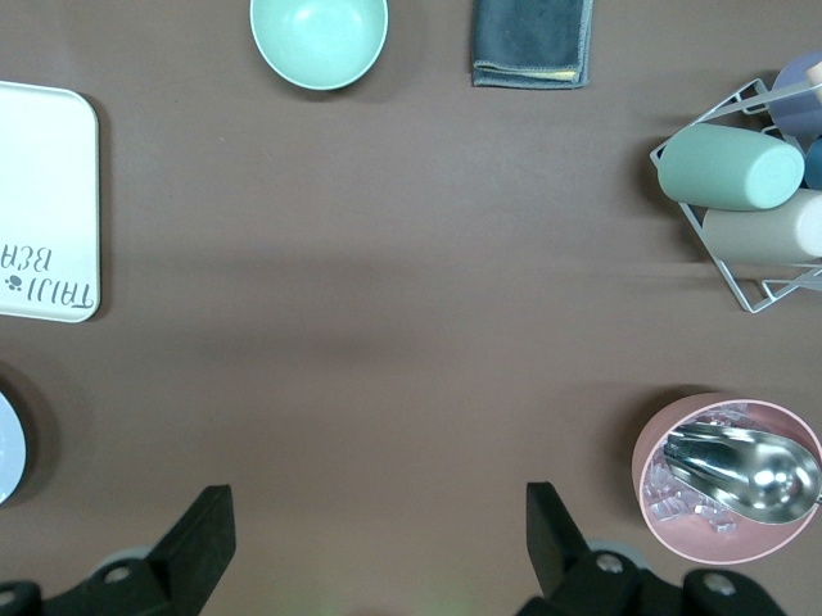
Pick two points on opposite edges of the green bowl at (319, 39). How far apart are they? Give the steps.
Physical span ≈ 12.9 cm
Edges: (256, 45), (383, 45)
Span in the image = 383 - 256 = 127 px
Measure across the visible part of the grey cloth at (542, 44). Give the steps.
Physical span ≈ 12.3 cm
Edges: (472, 44), (588, 44)
Span in the image = 588 - 472 = 116 px
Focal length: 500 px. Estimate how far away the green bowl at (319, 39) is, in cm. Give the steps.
Distance = focal length · physical span / span in the image = 500 · 12.9 / 127 = 50.8 cm
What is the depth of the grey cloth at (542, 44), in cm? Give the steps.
Distance = focal length · physical span / span in the image = 500 · 12.3 / 116 = 53.0 cm
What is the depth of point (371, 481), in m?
0.64
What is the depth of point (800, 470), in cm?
52.3
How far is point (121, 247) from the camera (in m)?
0.58
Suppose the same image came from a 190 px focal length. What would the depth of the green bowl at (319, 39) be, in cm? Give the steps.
Distance = focal length · physical span / span in the image = 190 · 12.9 / 127 = 19.3 cm
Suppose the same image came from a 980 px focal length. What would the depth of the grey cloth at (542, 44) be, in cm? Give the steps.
Distance = focal length · physical span / span in the image = 980 · 12.3 / 116 = 103.9 cm
